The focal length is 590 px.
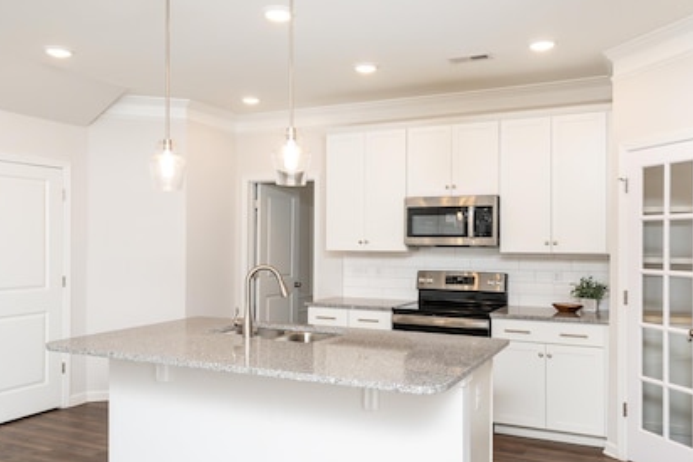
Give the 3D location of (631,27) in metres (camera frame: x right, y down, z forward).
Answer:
(1.64, -1.16, 3.37)

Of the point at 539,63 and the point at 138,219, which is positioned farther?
the point at 138,219

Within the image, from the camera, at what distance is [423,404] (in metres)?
2.46

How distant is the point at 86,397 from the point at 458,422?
397 cm

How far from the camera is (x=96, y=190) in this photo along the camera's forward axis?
17.1 ft

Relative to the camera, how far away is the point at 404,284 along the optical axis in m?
5.24

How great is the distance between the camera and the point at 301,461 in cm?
274

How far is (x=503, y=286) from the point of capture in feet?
15.6

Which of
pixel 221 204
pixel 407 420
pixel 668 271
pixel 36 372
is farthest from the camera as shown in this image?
pixel 221 204

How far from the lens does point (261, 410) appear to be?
2.84 m

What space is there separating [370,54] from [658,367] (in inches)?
104

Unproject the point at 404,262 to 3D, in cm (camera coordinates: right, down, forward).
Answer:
(52, 29, 525)

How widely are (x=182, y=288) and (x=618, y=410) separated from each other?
3.59 metres

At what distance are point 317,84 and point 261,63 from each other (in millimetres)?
655

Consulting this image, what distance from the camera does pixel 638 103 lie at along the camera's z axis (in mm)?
3625

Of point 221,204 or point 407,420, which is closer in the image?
point 407,420

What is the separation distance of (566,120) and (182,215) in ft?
10.7

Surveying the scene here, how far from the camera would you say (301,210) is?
661cm

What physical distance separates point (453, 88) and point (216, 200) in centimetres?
244

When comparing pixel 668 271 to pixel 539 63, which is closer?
pixel 668 271

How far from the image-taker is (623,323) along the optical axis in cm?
367

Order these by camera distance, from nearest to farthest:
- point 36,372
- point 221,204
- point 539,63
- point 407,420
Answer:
point 407,420
point 539,63
point 36,372
point 221,204

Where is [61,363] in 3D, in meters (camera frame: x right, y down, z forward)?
(-2.37, 1.11, 5.00)
